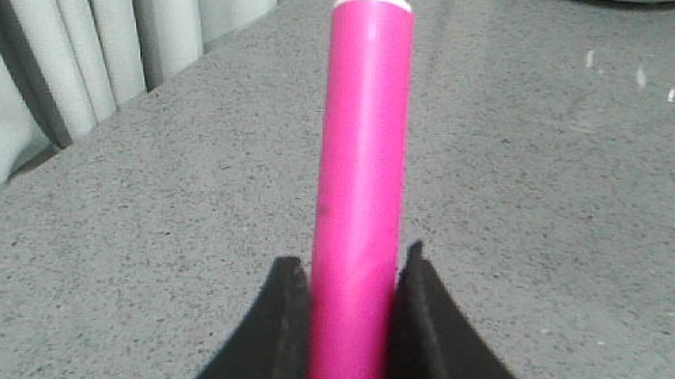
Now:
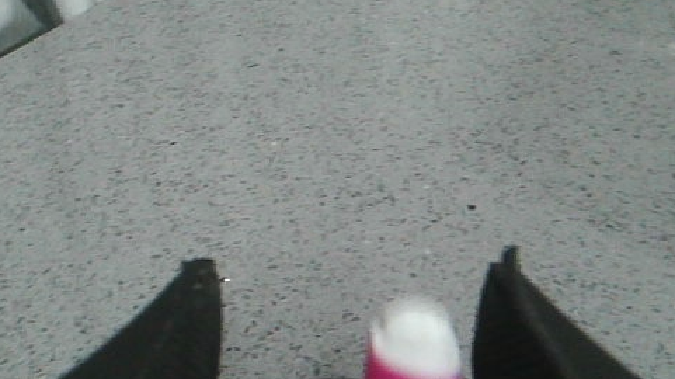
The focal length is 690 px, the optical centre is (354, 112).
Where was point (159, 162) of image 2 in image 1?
[158, 249]
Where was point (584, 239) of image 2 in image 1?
[477, 287]
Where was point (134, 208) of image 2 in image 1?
[141, 285]
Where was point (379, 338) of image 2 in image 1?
moved
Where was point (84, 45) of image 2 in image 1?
[92, 159]
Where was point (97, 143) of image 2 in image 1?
[109, 238]
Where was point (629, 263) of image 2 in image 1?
[508, 302]
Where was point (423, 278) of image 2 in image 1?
hidden
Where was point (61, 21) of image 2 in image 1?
[70, 140]
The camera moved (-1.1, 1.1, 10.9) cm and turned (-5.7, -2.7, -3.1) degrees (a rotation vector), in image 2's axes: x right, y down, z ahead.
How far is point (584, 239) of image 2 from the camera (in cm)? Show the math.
In image 1: (477, 287)
Lens distortion: small
With the camera's turn undone = (477, 287) rotated by (5.7, 2.7, 3.1) degrees = (500, 224)
Shift in x = 500 − 584 = -84 px
Pixels from centre = 500 − 354 = 146 px
Depth = (focal length × move right − pixels from centre × move ahead) / shift = (690 × (-1.1) − 146 × 10.9) / (-84) = (-759 − 1591.4) / (-84) = -2350.4 / (-84) = 28.0 cm
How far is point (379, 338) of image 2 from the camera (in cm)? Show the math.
In image 1: it moved, so can't triangulate
Estimated depth ≈ 12.5 cm
